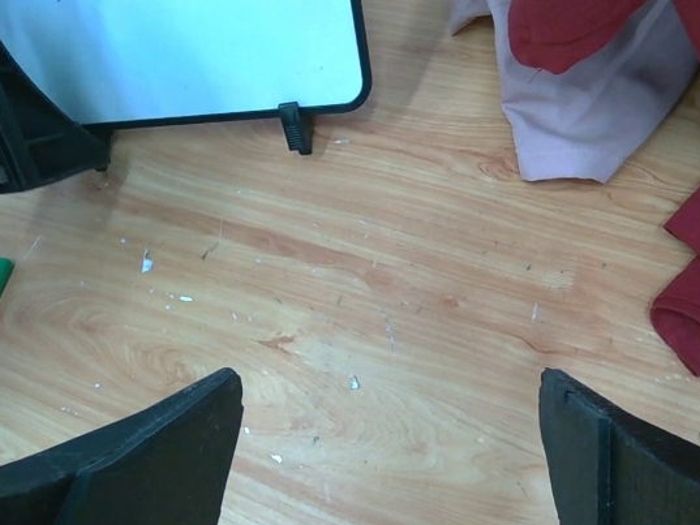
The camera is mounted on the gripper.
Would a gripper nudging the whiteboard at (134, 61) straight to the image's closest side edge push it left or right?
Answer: left
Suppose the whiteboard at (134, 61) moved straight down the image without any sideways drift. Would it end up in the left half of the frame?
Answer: yes
